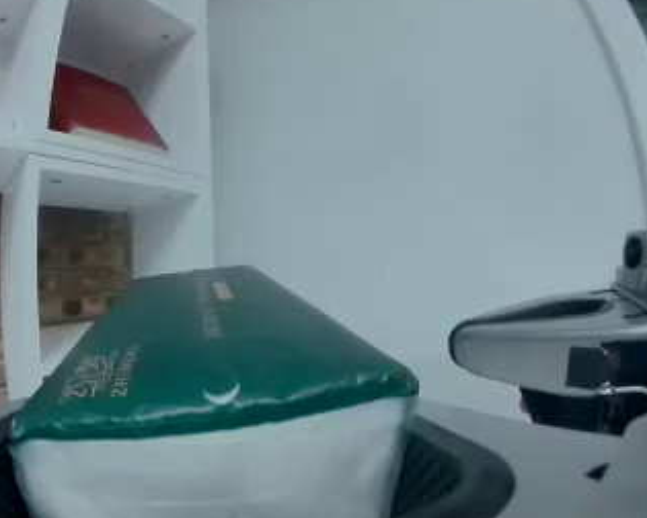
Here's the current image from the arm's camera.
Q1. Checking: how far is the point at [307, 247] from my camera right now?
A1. approximately 79 cm

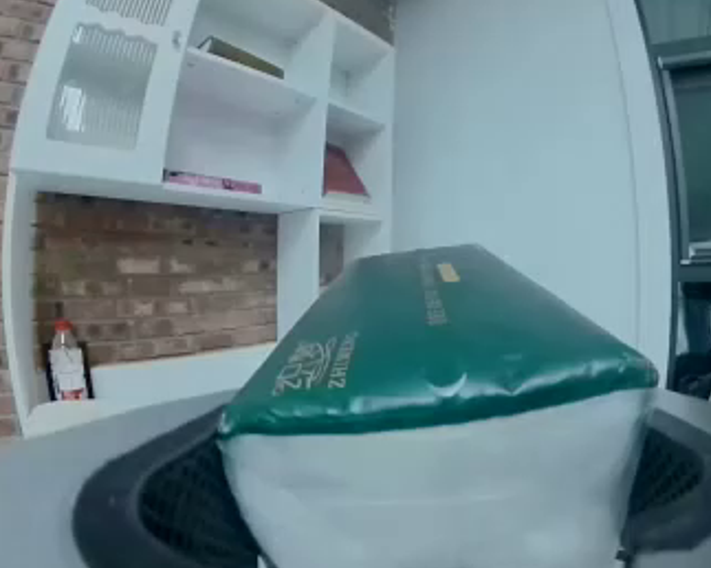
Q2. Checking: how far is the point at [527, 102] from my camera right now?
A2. approximately 99 cm

